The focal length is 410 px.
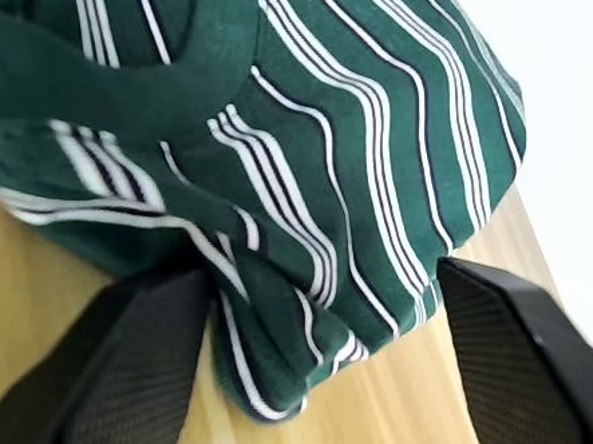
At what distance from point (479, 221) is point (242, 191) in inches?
4.16

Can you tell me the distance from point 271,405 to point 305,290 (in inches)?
1.18

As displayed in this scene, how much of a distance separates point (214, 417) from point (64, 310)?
0.137 ft

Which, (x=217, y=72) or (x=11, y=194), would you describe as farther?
(x=217, y=72)

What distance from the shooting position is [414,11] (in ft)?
0.541

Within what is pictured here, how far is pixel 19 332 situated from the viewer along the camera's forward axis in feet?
0.249

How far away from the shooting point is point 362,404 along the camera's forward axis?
138 mm

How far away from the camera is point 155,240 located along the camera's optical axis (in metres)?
0.086

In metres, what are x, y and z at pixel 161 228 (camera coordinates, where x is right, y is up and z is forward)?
(-0.028, -0.001, 0.085)

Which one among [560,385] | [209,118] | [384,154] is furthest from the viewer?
[384,154]

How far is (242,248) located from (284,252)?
1.2 cm

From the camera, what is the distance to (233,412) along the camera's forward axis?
0.100m

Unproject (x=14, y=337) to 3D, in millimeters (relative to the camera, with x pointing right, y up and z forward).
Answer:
(-54, -22, 75)

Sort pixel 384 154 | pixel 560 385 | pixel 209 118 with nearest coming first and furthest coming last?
pixel 560 385 < pixel 209 118 < pixel 384 154

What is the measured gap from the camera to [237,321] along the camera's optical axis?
0.093 m

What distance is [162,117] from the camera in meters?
0.095

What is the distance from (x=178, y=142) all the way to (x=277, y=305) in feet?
0.152

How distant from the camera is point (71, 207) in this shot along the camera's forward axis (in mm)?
79

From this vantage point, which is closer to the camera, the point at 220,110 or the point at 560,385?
the point at 560,385

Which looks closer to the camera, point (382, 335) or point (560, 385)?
point (560, 385)

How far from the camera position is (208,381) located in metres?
0.096

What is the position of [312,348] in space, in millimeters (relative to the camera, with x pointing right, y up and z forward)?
(4, -32, 102)

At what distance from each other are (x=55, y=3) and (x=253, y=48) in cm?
5.0
